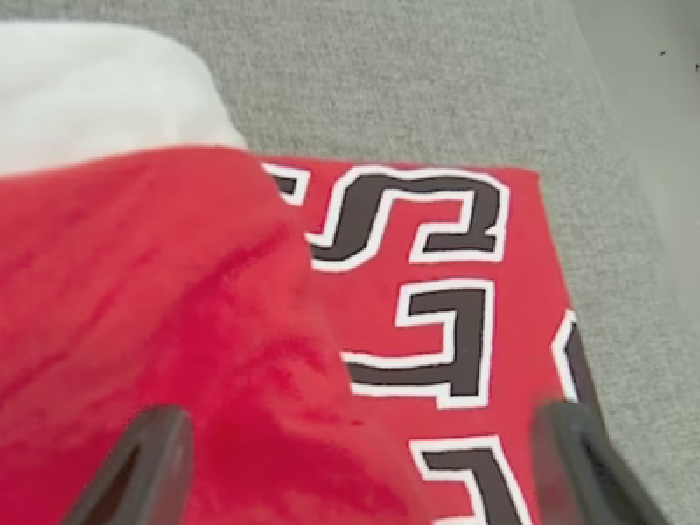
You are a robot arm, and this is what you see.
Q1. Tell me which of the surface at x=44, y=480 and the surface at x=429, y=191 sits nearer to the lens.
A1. The surface at x=44, y=480

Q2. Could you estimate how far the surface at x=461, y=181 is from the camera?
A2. 184 mm

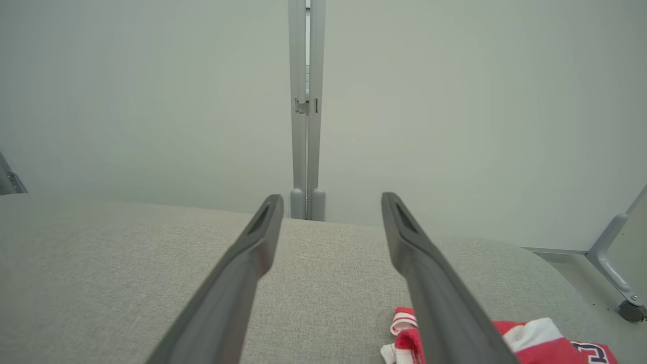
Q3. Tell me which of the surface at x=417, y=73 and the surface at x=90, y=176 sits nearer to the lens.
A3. The surface at x=417, y=73

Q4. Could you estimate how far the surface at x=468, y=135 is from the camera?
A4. 519 mm

